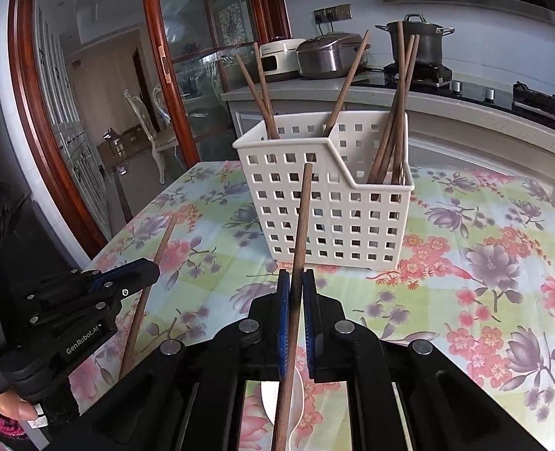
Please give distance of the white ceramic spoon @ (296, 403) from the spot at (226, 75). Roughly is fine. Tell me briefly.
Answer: approx 161 cm
